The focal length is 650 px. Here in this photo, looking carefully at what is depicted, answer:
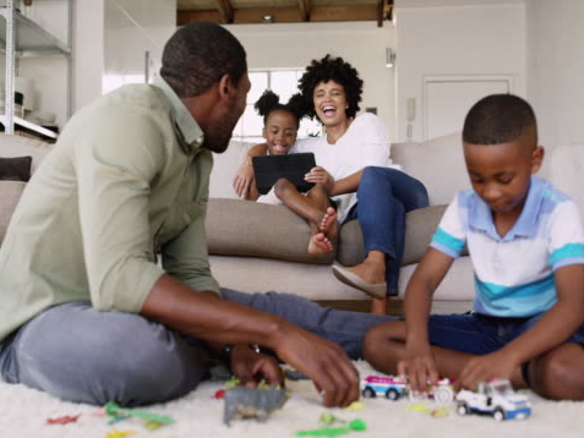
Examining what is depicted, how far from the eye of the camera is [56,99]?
538 centimetres

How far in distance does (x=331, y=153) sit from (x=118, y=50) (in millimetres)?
3611

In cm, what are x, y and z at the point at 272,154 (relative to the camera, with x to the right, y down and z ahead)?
(-8, -28, 277)

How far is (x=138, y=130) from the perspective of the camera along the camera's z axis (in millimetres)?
1030

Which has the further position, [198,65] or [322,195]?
[322,195]

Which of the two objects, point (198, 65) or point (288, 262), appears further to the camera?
point (288, 262)

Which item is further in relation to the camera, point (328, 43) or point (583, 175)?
point (328, 43)

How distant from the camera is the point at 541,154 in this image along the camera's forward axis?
4.02 ft

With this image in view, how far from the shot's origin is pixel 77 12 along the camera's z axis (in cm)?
541

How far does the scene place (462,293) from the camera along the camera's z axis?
242 centimetres

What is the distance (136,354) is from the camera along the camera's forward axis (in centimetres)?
103

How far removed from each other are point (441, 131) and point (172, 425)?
22.1ft

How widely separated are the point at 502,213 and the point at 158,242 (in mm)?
699

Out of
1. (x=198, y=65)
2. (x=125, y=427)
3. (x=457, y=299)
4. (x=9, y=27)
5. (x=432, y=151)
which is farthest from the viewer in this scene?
(x=9, y=27)

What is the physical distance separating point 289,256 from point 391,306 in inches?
51.0

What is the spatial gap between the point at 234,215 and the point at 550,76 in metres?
4.83

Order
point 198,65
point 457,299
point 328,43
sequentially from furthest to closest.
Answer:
point 328,43
point 457,299
point 198,65

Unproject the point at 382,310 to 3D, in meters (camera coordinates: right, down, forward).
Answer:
(0.31, 0.31, 2.20)

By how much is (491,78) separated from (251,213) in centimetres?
558

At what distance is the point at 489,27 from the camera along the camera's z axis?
7.21 meters

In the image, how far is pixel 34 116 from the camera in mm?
5013

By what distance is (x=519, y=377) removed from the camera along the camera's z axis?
1220mm

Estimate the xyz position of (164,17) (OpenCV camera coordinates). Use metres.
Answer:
(-1.39, -2.20, 7.11)
